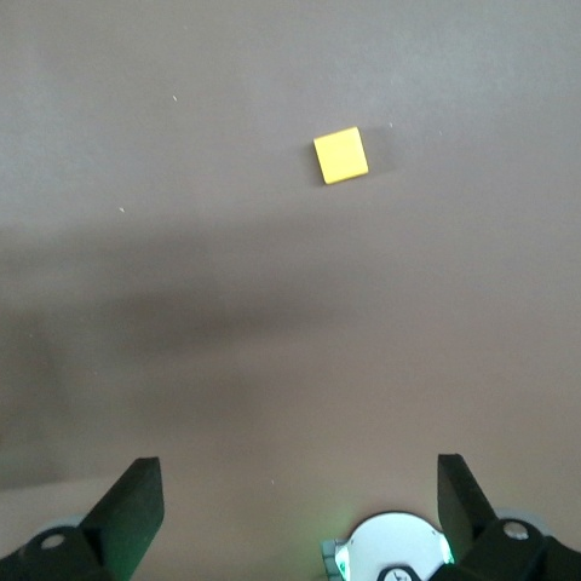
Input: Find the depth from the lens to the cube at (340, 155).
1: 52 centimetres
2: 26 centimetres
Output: 1
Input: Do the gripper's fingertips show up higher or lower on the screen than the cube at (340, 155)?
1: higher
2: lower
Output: 2
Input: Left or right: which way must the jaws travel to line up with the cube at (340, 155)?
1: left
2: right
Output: 2
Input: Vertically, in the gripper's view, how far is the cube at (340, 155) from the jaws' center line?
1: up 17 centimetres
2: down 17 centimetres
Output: 1
